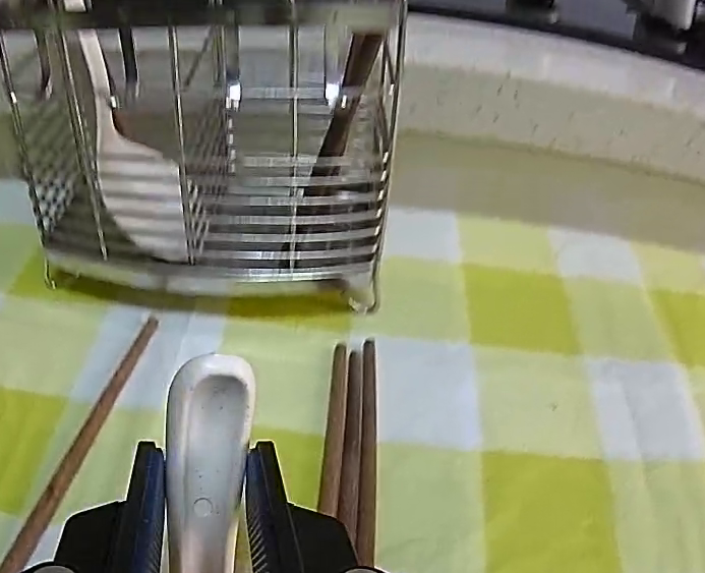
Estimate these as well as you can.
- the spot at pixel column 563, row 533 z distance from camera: 22 centimeters
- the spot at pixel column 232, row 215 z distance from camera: 25 centimeters
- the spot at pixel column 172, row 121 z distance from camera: 22 centimeters
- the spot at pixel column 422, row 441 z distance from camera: 24 centimeters
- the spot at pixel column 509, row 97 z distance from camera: 29 centimeters
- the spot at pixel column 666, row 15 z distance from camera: 37 centimeters
